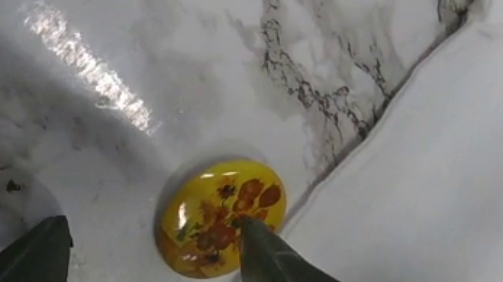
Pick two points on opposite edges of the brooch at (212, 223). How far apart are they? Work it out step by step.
Physical span ≈ 4.3 cm
Edge pixels: (169, 265), (270, 168)
Apparent span = sqrt((270 - 169)^2 + (265 - 168)^2) = 140 px
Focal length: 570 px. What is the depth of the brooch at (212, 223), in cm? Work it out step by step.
Depth = focal length * physical span / apparent span = 570 * 4.3 / 140 = 17.5 cm
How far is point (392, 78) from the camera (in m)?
0.20
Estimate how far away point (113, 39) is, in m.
0.14
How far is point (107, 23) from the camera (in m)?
0.14
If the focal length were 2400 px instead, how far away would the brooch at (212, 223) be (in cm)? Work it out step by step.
Depth = focal length * physical span / apparent span = 2400 * 4.3 / 140 = 73.7 cm
